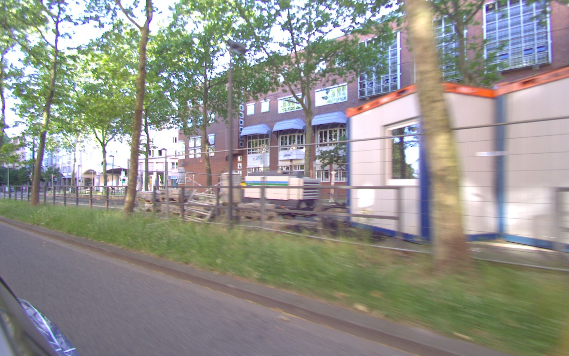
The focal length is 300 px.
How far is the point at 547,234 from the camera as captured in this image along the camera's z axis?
4.74 metres

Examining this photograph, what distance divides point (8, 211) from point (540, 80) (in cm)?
1857

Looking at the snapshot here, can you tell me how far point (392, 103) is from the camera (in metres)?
5.81

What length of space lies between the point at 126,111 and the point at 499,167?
31306mm

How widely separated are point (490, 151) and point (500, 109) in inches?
84.9

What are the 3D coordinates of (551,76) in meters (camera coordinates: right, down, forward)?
(4.33, -1.57, 4.73)

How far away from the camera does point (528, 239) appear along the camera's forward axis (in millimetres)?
4962

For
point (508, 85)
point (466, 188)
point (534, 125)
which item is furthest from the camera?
point (508, 85)

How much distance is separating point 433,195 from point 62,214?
1107 centimetres

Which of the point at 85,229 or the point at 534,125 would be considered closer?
the point at 534,125

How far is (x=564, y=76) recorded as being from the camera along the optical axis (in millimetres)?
4529

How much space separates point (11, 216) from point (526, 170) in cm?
1673

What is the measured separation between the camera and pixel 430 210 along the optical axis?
4894 mm

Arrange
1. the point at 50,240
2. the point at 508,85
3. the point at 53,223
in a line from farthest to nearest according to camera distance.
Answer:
the point at 53,223 > the point at 50,240 > the point at 508,85

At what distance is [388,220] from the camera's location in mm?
5799

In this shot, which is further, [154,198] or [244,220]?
[154,198]

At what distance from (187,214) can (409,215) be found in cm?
619

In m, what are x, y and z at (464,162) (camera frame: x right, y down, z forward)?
(2.41, -0.18, 3.87)

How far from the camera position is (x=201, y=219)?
7.87m

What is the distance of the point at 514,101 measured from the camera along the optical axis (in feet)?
17.1

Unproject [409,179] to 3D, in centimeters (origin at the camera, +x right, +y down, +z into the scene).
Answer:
(239, 5, 547)

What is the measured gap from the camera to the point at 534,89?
491cm

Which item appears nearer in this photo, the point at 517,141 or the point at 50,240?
the point at 517,141
